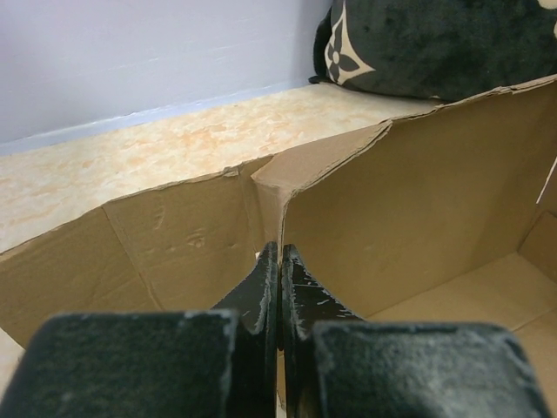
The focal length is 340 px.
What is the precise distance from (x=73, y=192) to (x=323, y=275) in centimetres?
38.6

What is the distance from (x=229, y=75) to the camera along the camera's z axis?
62.7 cm

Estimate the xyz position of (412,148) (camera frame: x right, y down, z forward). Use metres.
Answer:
(0.074, -0.035, 0.194)

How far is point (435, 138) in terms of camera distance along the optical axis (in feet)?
0.645

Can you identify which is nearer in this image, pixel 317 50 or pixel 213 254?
pixel 213 254

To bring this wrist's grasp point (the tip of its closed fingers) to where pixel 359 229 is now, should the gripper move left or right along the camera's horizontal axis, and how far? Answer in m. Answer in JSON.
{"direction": "right", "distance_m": 0.048}

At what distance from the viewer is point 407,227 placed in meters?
0.235

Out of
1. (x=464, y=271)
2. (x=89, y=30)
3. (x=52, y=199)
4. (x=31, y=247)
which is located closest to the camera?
(x=31, y=247)

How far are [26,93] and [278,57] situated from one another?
423 millimetres

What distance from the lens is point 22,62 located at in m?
0.497

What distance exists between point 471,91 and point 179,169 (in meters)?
0.445

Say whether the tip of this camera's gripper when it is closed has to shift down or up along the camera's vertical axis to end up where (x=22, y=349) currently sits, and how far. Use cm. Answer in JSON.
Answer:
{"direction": "down", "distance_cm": 10.1}

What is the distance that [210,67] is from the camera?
1.986ft

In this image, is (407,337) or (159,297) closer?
(407,337)

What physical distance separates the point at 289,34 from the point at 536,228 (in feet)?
1.688

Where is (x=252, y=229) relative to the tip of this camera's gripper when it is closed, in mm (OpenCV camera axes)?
(-17, -8, 36)

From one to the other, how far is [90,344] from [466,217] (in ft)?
0.902

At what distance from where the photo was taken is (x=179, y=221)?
0.544 feet

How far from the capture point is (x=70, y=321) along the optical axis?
1.33 inches

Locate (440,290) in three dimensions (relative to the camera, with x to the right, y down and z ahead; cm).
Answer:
(14.0, 7.2, 29.9)

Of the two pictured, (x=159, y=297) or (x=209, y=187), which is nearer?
(x=209, y=187)

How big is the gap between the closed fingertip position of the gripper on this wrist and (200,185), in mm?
51

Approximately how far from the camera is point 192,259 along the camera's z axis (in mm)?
181

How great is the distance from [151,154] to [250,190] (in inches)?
15.31

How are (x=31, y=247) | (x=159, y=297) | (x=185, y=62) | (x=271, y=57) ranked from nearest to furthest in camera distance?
(x=31, y=247)
(x=159, y=297)
(x=185, y=62)
(x=271, y=57)

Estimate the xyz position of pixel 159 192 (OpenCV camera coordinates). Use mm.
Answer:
(-56, -8, 154)

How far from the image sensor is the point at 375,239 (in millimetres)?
228
